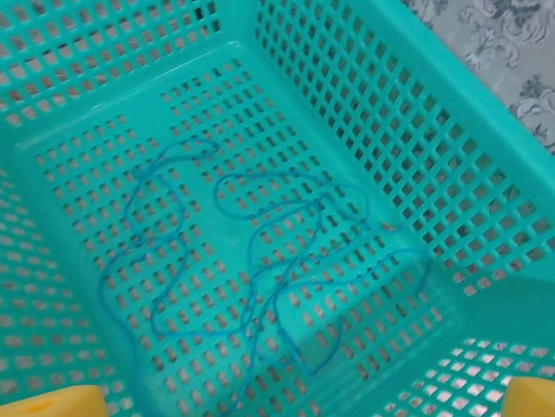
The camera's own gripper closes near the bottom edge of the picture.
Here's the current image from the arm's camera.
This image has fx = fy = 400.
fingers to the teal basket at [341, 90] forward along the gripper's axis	213 mm
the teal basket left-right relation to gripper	right
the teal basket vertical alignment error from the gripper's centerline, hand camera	53 mm up
